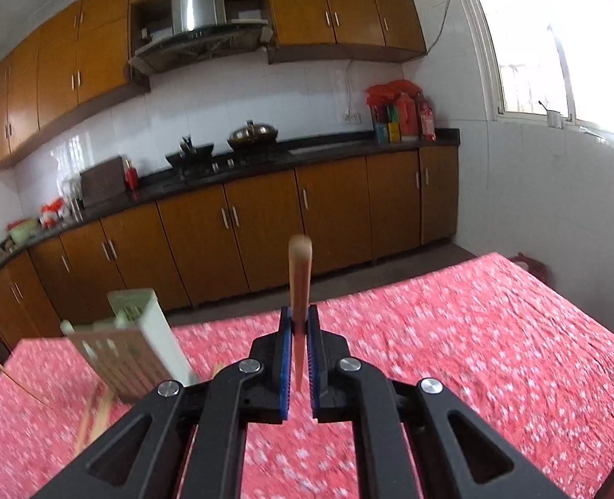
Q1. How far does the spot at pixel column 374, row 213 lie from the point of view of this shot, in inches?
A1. Close to 61 in.

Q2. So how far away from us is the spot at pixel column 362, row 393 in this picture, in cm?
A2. Estimated at 6 cm.

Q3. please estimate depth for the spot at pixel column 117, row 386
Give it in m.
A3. 0.24 m.

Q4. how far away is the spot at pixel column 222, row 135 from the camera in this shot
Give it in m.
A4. 1.65 m from the camera.

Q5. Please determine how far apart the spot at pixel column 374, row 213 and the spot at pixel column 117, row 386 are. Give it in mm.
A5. The distance is about 1502 mm.

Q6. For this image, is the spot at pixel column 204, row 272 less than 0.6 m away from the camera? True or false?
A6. false

